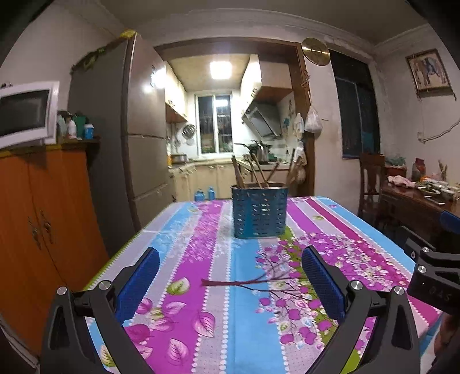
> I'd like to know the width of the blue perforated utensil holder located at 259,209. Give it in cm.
around 14.2 cm
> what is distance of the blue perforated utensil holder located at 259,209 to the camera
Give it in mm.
around 452 mm
